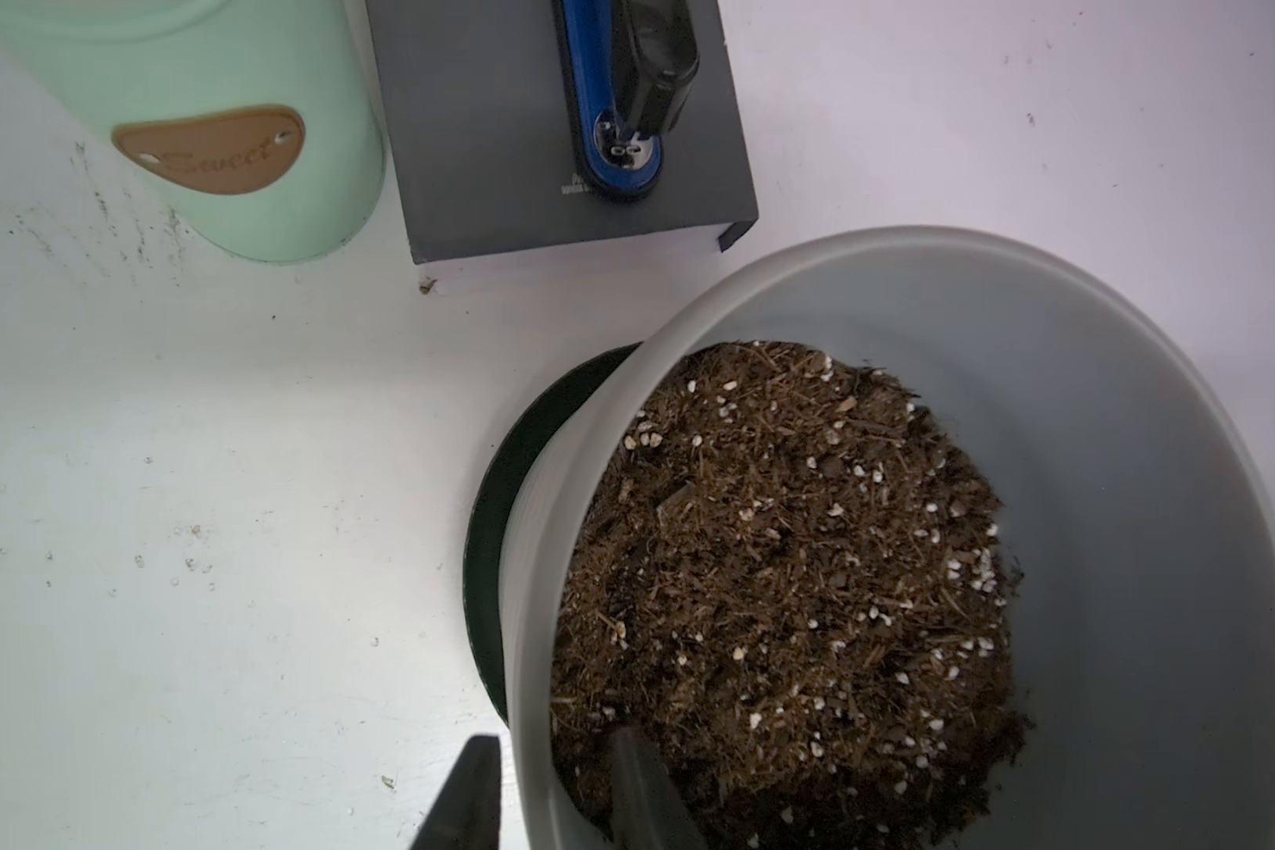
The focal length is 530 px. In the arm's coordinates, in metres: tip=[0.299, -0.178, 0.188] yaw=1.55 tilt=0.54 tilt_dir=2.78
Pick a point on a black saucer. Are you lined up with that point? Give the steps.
Black saucer: pixel (483, 610)
Going straight down, the gripper lands at: (552, 734)
Error right in the image ~ -0.005 m
Error up in the image ~ -0.011 m (measured parallel to the ground, though from here the point appears above the landing spot)
Image right, in the arm's axes = (cos(yaw), sin(yaw)) = (cos(1.55), sin(1.55)) = (0.021, 1.000)
Image up, in the arm's axes = (-sin(yaw), cos(yaw)) = (-1.000, 0.021)
Move = error right * image right + error up * image up = -0.005 * (0.021, 1.000) + (-0.011) * (-1.000, 0.021) = (0.011, -0.005) m
Target = tip + move = (0.299, -0.178) + (0.011, -0.005) = (0.310, -0.183) m
Length of the move = sqrt(0.011**2 + (-0.005)**2) = 0.012 m
Lined up (within 0.02 m)? 0.012 < 0.02, so yes
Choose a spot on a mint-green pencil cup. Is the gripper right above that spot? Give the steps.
Mint-green pencil cup: pixel (223, 89)
Going straight down, the gripper lands at: (552, 734)
Error right in the image ~ -0.088 m
Error up in the image ~ 0.158 m
Image right, in the arm's axes = (cos(yaw), sin(yaw)) = (cos(1.55), sin(1.55)) = (0.021, 1.000)
Image up, in the arm's axes = (-sin(yaw), cos(yaw)) = (-1.000, 0.021)
Move = error right * image right + error up * image up = -0.088 * (0.021, 1.000) + 0.158 * (-1.000, 0.021) = (-0.160, -0.085) m
Target = tip + move = (0.299, -0.178) + (-0.160, -0.085) = (0.139, -0.263) m
Length of the move = sqrt((-0.160)**2 + (-0.085)**2) = 0.181 m
Lined up (within 0.02 m)? 0.181 >= 0.02, so no
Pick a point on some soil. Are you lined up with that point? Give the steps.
Soil: pixel (791, 583)
Going straight down, the gripper lands at: (552, 734)
Error right in the image ~ 0.099 m
Error up in the image ~ 0.013 m
Image right, in the arm's axes = (cos(yaw), sin(yaw)) = (cos(1.55), sin(1.55)) = (0.021, 1.000)
Image up, in the arm's axes = (-sin(yaw), cos(yaw)) = (-1.000, 0.021)
Move = error right * image right + error up * image up = 0.099 * (0.021, 1.000) + 0.013 * (-1.000, 0.021) = (-0.011, 0.099) m
Target = tip + move = (0.299, -0.178) + (-0.011, 0.099) = (0.288, -0.079) m
Length of the move = sqrt((-0.011)**2 + 0.099**2) = 0.100 m
Lined up (within 0.02 m)? 0.100 >= 0.02, so no
